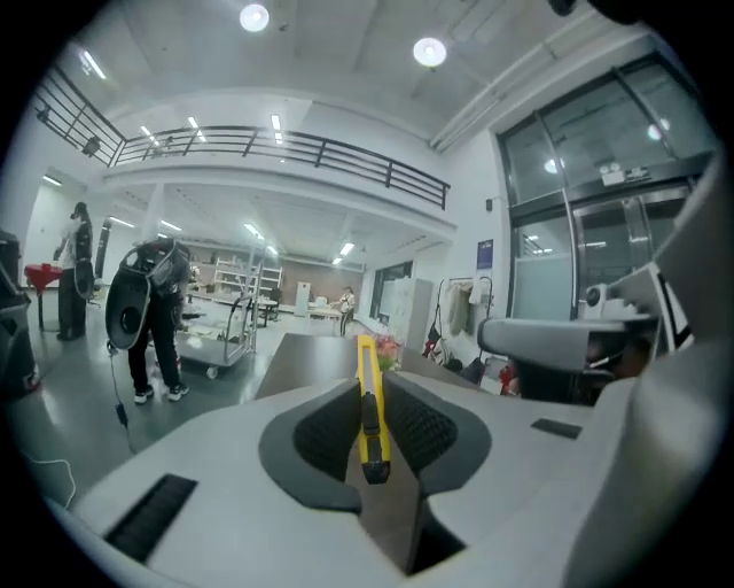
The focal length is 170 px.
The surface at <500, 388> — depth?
145.6 centimeters
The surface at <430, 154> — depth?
308.8 centimeters
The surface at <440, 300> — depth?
298.4 centimeters
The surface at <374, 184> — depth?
245.4 centimeters
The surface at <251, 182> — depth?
193.9 centimeters
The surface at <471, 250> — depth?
254.1 centimeters
